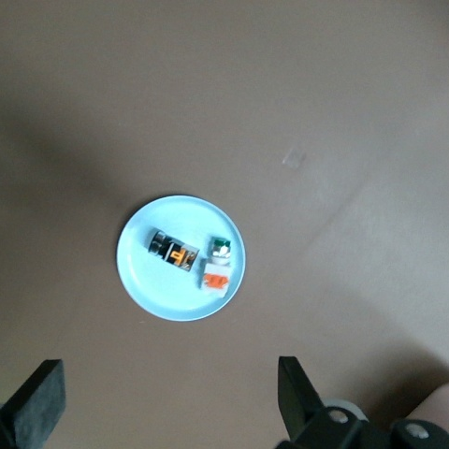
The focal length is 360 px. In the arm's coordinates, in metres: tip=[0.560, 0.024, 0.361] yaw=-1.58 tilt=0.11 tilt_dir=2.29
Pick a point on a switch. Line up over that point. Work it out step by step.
Switch: at (173, 252)
Where the gripper would land: (209, 231)
Offset right in the picture ≈ -0.049 m
Offset up in the picture ≈ -0.024 m
Picture right, in the arm's axes = (cos(yaw), sin(yaw)) = (cos(-1.58), sin(-1.58)) = (-0.009, -1.000)
Picture up, in the arm's axes = (-sin(yaw), cos(yaw)) = (1.000, -0.009)
Move = offset right × picture right + offset up × picture up = -0.049 × (-0.009, -1.000) + (-0.024) × (1.000, -0.009) = (-0.024, 0.049) m
Target = tip + move = (0.560, 0.024) + (-0.024, 0.049) = (0.536, 0.073) m
Length of the move = √((-0.024)² + 0.049²) = 0.055 m
Lined up before moving (within 0.02 m)? 0.055 ≥ 0.02, so no
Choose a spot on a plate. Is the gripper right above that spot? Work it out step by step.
Plate: at (164, 296)
Where the gripper would land: (209, 231)
Offset right in the picture ≈ -0.069 m
Offset up in the picture ≈ -0.099 m
Picture right, in the arm's axes = (cos(yaw), sin(yaw)) = (cos(-1.58), sin(-1.58)) = (-0.009, -1.000)
Picture up, in the arm's axes = (-sin(yaw), cos(yaw)) = (1.000, -0.009)
Move = offset right × picture right + offset up × picture up = -0.069 × (-0.009, -1.000) + (-0.099) × (1.000, -0.009) = (-0.098, 0.070) m
Target = tip + move = (0.560, 0.024) + (-0.098, 0.070) = (0.462, 0.094) m
Length of the move = √((-0.098)² + 0.070²) = 0.120 m
Lined up (within 0.02 m)? 0.120 ≥ 0.02, so no
